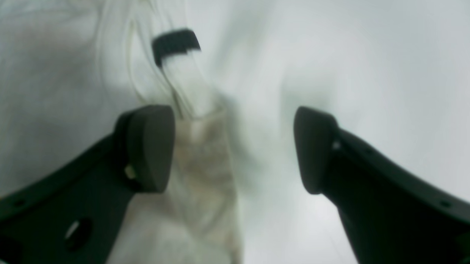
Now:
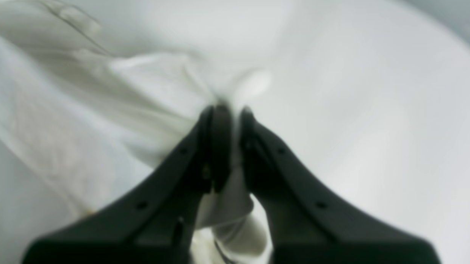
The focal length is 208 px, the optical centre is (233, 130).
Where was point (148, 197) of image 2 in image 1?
on the gripper
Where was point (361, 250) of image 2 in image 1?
on the gripper
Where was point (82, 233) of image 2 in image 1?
on the gripper
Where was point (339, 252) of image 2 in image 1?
on the gripper
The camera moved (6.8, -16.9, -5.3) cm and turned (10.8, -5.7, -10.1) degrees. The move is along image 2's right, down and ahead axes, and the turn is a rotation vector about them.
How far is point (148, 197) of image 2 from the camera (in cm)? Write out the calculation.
Match in image 1: it moves with the camera, so can't triangulate
Depth by eye ≈ 6.1 cm
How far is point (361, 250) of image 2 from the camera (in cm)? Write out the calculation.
Match in image 1: it moves with the camera, so can't triangulate
Depth by eye ≈ 3.9 cm
